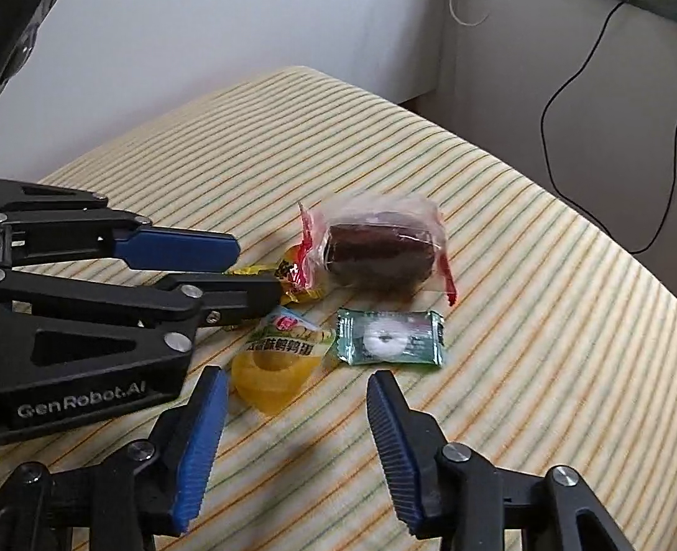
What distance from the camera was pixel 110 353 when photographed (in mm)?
79

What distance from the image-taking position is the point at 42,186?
12.6 cm

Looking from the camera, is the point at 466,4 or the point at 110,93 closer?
the point at 110,93

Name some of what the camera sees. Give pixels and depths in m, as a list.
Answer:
- yellow candy packet (291, 276): 0.156 m
- green mint packet (390, 337): 0.156 m
- orange jelly cup (275, 370): 0.139 m

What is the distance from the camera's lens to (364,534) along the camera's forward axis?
0.112m

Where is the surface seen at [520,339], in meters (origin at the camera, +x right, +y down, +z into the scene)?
(0.084, 0.029, 0.161)

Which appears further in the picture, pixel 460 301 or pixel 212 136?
pixel 212 136

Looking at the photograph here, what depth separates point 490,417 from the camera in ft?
0.457

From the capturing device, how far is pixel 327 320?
165mm

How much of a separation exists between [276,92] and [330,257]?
203 millimetres

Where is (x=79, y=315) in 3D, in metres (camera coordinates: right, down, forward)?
(-0.070, 0.011, 0.086)

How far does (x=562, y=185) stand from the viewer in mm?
481

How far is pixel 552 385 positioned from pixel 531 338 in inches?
0.98

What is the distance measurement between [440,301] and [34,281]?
15.9 centimetres

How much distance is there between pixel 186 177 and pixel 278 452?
17.9cm

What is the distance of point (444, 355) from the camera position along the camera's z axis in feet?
0.511

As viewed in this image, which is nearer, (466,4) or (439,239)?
(439,239)

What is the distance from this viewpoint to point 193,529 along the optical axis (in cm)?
10.8
